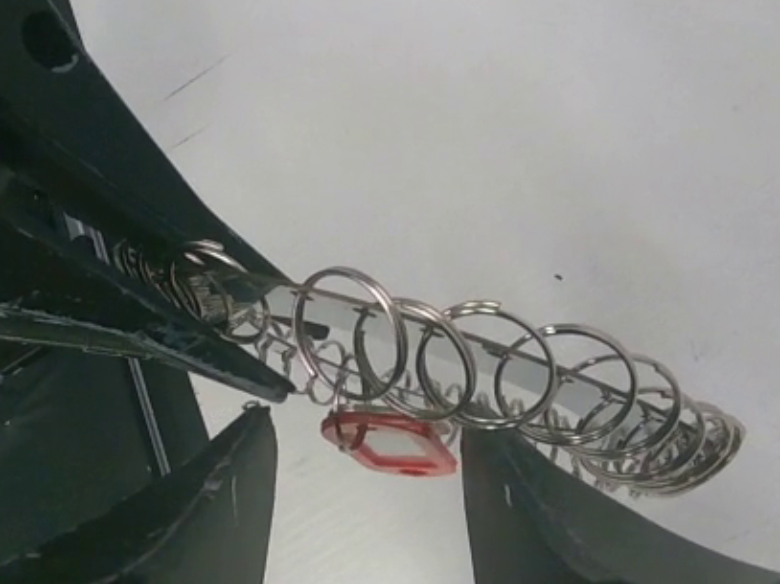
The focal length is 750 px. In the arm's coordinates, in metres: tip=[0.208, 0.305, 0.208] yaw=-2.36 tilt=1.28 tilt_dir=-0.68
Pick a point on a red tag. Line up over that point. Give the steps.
Red tag: at (412, 441)
Going straight down, the gripper lands at: (367, 425)
Error right in the picture ≈ 0.009 m
Error up in the picture ≈ -0.004 m
Picture right, in the arm's axes = (cos(yaw), sin(yaw)) = (cos(-2.36), sin(-2.36)) = (-0.710, -0.704)
Picture up, in the arm's axes = (-sin(yaw), cos(yaw)) = (0.704, -0.710)
Move = error right * picture right + error up * picture up = 0.009 * (-0.710, -0.704) + (-0.004) * (0.704, -0.710) = (-0.009, -0.003) m
New position = tip + move = (0.208, 0.305) + (-0.009, -0.003) = (0.199, 0.302) m
Length of the move = sqrt((-0.009)^2 + (-0.003)^2) = 0.009 m
Lined up before moving (within 0.02 m)? 0.009 < 0.02, so yes
